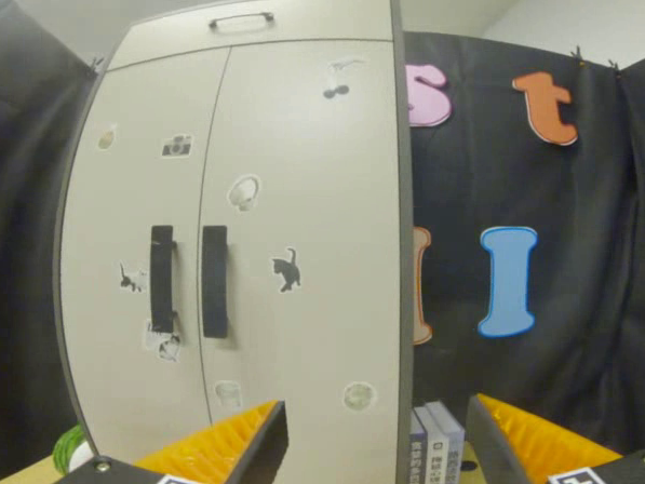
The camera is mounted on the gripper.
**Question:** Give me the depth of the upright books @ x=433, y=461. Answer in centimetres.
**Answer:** 47.8cm

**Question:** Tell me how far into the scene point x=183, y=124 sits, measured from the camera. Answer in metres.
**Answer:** 0.468m

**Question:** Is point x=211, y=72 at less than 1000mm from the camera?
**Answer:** Yes

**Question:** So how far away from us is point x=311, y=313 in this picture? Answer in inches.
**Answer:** 16.9in

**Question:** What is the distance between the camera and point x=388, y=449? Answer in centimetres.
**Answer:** 41.6cm

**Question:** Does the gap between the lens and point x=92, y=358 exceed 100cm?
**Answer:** No

